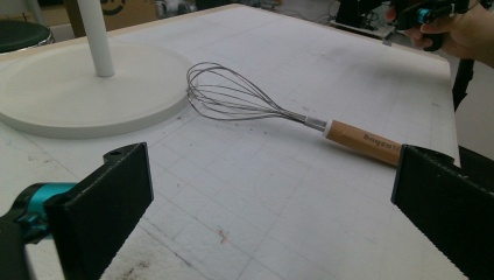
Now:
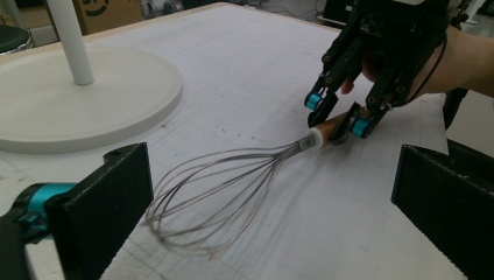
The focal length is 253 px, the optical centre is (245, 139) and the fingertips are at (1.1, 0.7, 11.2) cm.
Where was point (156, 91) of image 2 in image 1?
[173, 85]
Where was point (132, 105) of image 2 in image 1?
[150, 97]
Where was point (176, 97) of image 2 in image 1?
[191, 91]
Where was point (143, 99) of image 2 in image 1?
[161, 92]
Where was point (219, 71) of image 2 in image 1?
[233, 69]
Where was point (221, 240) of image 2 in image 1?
[233, 226]
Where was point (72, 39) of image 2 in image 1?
[97, 33]
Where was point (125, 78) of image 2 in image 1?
[143, 72]
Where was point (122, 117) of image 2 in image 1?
[141, 107]
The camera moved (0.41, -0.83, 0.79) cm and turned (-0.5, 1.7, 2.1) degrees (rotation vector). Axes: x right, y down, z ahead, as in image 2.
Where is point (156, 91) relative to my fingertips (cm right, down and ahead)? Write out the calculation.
Match in image 1: (173, 85)
Lens distortion: small
Corrected for the turn = (173, 85) rotated by (0.5, -1.7, -2.1) degrees = (163, 85)
Shift in x = 163 - 156 = 7 px, too small to triangulate
Depth ≈ 27.7 cm
Right of the camera = (x - centre x) · depth / focal length = (156 - 245) · 27.7 / 253 = -9.7 cm
Down from the camera = (y - centre y) · depth / focal length = (91 - 139) · 27.7 / 253 = -5.3 cm
Offset = (right, down, depth) - fingertips = (-9.7, -5.3, 27.7) - (1.1, 0.7, 11.2) = (-10.8, -6.0, 16.5) cm
Between the fingers? no
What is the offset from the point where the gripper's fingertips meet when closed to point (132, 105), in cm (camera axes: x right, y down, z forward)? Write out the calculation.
Match in image 1: (150, 97)
Lens distortion: small
Corrected for the turn = (150, 97) rotated by (0.5, -1.7, -2.1) degrees = (140, 98)
Shift in x = 140 - 132 = 8 px, too small to triangulate
Depth ≈ 25.2 cm
Right of the camera = (x - centre x) · depth / focal length = (132 - 245) · 25.2 / 253 = -11.3 cm
Down from the camera = (y - centre y) · depth / focal length = (105 - 139) · 25.2 / 253 = -3.4 cm
Offset = (right, down, depth) - fingertips = (-11.3, -3.4, 25.2) - (1.1, 0.7, 11.2) = (-12.4, -4.1, 14.0) cm
Between the fingers? no
